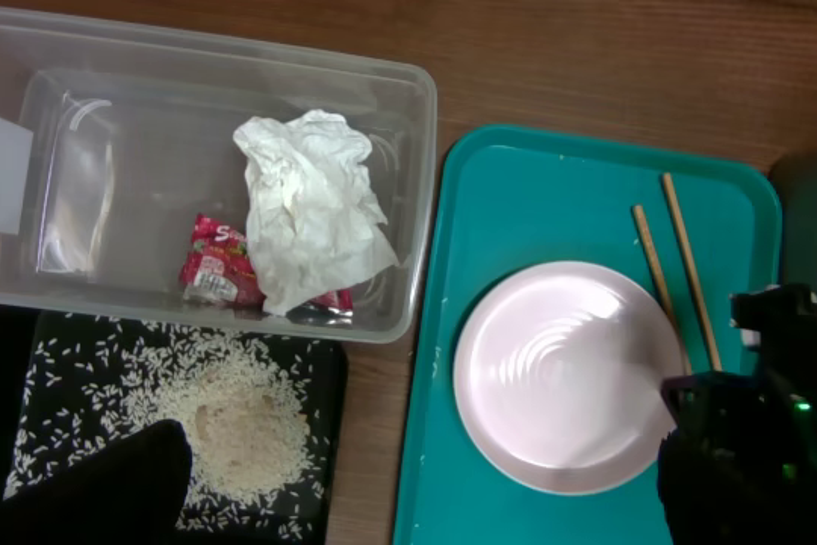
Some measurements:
What's the camera depth reading for the red wrapper seen at 218,279 (cm)? 37.6
What's the camera depth reading for the white tissue seen at 319,249 (cm)? 37.5
How far must I translate sideways so my jaws align with the white tissue seen at 319,249 (cm)? Positive means right. -8.1
